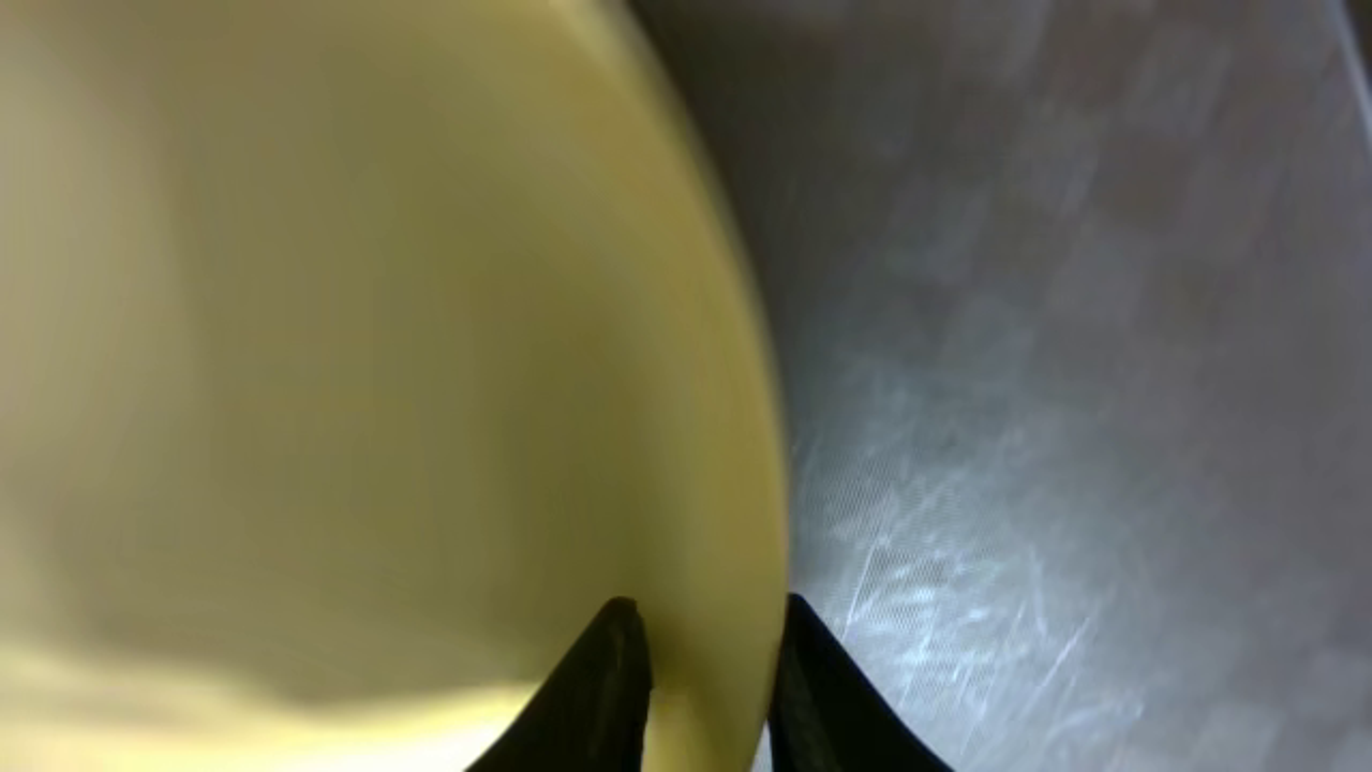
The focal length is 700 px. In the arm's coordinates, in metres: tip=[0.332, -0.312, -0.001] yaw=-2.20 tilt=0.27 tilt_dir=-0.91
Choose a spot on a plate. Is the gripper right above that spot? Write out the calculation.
Plate: pixel (322, 322)
Going straight down, the gripper lands at: (684, 633)
Error right in the picture ≈ -0.044 m
Error up in the picture ≈ 0.042 m
Picture right, in the arm's axes = (cos(yaw), sin(yaw)) = (cos(-2.20), sin(-2.20)) = (-0.589, -0.808)
Picture up, in the arm's axes = (-sin(yaw), cos(yaw)) = (0.808, -0.589)
Move = error right × picture right + error up × picture up = -0.044 × (-0.589, -0.808) + 0.042 × (0.808, -0.589) = (0.060, 0.011) m
Goal = tip + move = (0.332, -0.312) + (0.060, 0.011) = (0.392, -0.301) m
Length of the move = √(0.060² + 0.011²) = 0.061 m
Lined up (within 0.02 m)? 0.061 ≥ 0.02, so no
